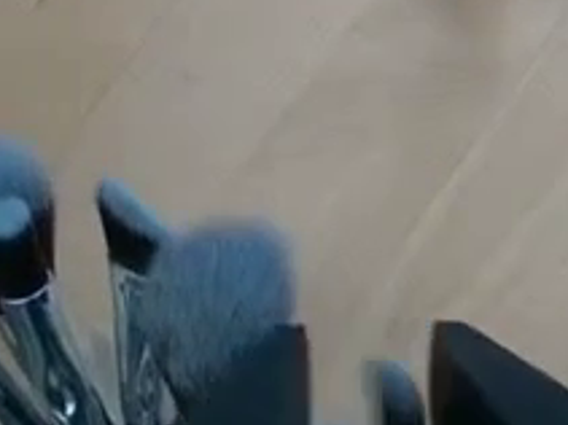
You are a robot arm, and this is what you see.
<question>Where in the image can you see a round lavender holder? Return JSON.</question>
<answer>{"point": null}</answer>
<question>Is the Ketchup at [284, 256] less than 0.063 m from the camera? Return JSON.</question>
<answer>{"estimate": null}</answer>
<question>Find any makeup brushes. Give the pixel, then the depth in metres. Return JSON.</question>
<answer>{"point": [25, 291], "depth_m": 0.11}</answer>
